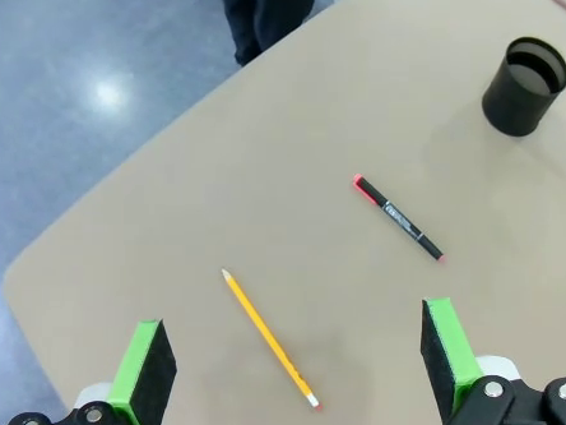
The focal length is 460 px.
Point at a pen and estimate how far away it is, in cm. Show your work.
Position in the image: (361, 184)
Opposite edges: (355, 178), (443, 259)
Size in the image = √((443 - 355)² + (259 - 178)²) = 120 px
Real size ≈ 13.6 cm
Depth = focal length × real size / size in the image = 460 × 13.6 / 120 = 52.1 cm
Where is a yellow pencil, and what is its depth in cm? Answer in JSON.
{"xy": [277, 349], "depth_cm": 47.0}
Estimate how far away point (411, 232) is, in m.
0.501
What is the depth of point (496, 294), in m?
0.473
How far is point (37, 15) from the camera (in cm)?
198.1
